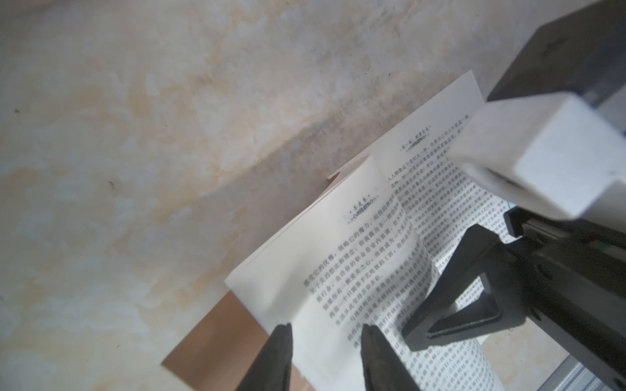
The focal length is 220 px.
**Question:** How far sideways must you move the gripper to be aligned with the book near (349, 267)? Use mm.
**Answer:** 19 millimeters right

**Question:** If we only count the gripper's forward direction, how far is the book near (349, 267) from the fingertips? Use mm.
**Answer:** 31 millimeters

